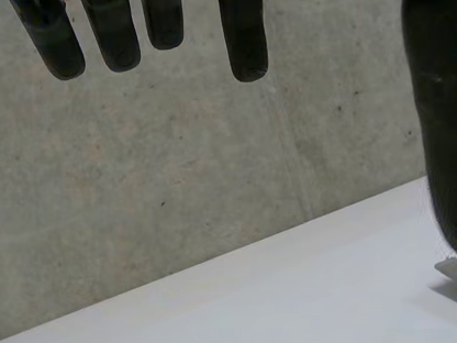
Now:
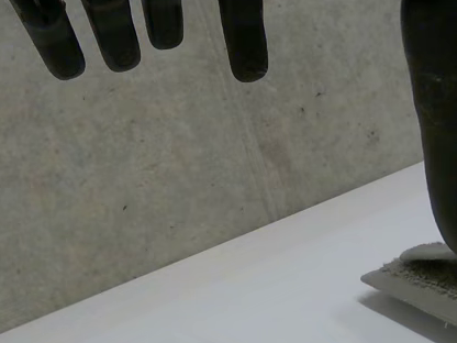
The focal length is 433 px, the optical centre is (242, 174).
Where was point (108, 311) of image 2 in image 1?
[148, 306]
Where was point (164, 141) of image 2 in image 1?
[202, 138]
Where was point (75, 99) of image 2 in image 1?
[116, 95]
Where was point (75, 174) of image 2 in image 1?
[115, 169]
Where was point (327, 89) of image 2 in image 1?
[365, 88]
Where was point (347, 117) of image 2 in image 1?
[385, 116]
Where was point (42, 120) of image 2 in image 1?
[84, 116]
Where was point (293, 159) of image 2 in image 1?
[330, 158]
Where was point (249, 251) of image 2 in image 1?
[287, 249]
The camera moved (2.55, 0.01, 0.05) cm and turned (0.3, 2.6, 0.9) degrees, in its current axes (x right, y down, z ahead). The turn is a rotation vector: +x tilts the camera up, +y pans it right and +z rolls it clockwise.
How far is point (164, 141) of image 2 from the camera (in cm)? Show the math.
Match in image 1: (202, 138)
Lens distortion: small
Corrected for the turn = (202, 138) rotated by (-0.3, -2.6, -0.9) degrees = (182, 141)
Disparity in x = 182 - 164 = 18 px
Pixels from centre = 182 - 242 = -60 px
Depth = (focal length · move right - pixels from centre · move ahead) / disparity = (433 · 2.55 - (-60) · 0.05) / 18 = (1104.15 - (-3)) / 18 = 1107.15 / 18 = 61.5 cm
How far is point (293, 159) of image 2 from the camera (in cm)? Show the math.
Match in image 1: (330, 158)
Lens distortion: small
Corrected for the turn = (330, 158) rotated by (-0.3, -2.6, -0.9) degrees = (309, 159)
Disparity in x = 309 - 293 = 16 px
Pixels from centre = 309 - 242 = 67 px
Depth = (focal length · move right - pixels from centre · move ahead) / disparity = (433 · 2.55 - 67 · 0.05) / 16 = (1104.15 - 3.35) / 16 = 1100.8 / 16 = 68.8 cm
